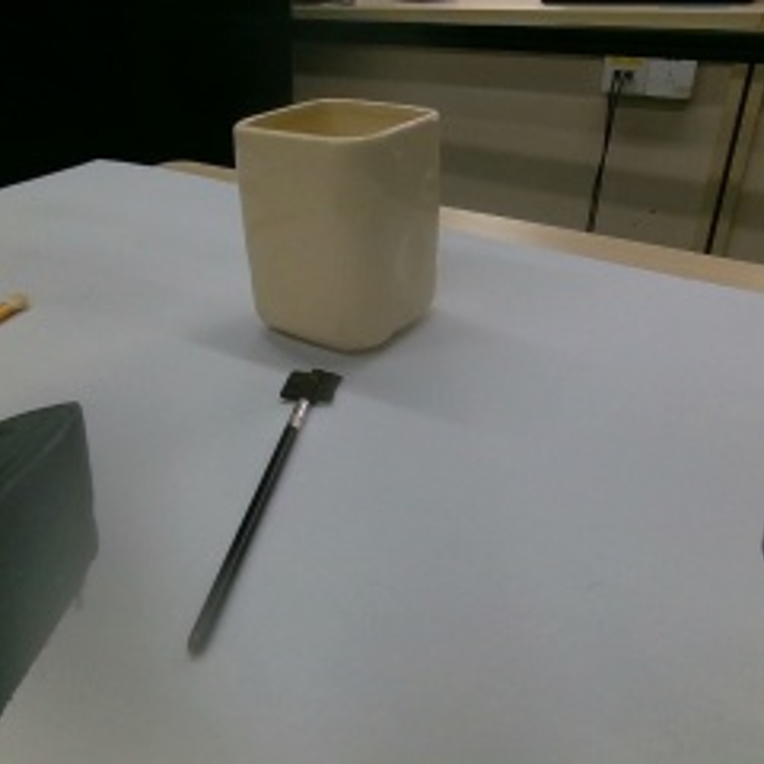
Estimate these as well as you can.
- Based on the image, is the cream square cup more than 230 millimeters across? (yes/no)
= no
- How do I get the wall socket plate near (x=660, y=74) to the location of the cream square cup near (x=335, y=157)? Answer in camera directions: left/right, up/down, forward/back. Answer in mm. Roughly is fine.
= left by 587, down by 496 and back by 1035
